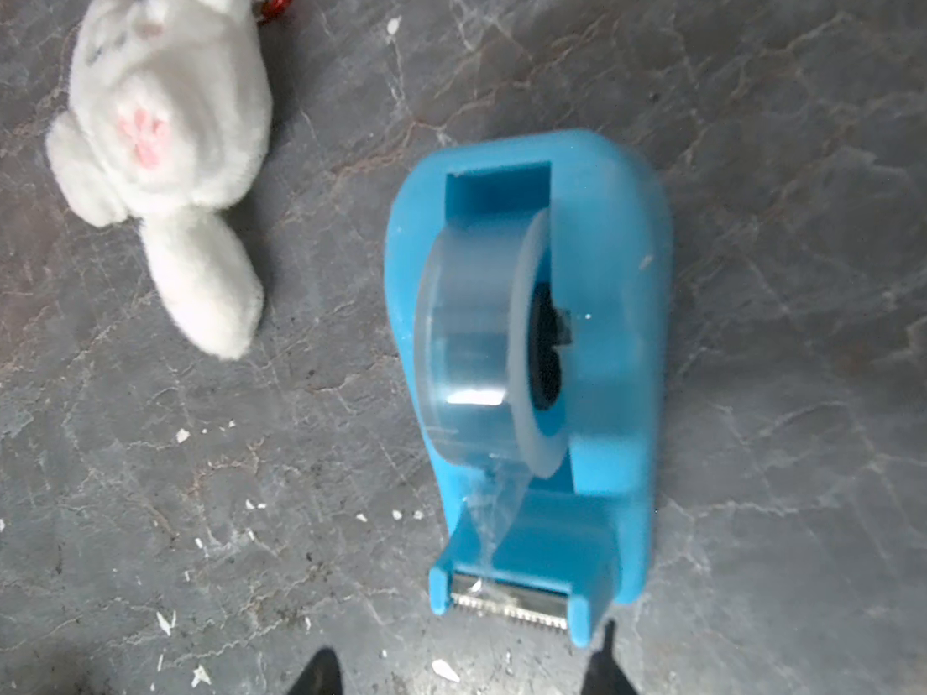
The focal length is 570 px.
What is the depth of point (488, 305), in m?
0.102
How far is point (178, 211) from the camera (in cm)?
16.5
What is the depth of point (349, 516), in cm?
18.3
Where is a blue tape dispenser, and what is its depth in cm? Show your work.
Pixel: (528, 232)
Edges: (517, 617), (531, 136)
Span in the image = √((531 - 517)² + (617 - 136)²) = 481 px
True span ≈ 9.0 cm
Depth = focal length · true span / span in the image = 570 · 9.0 / 481 = 10.7 cm
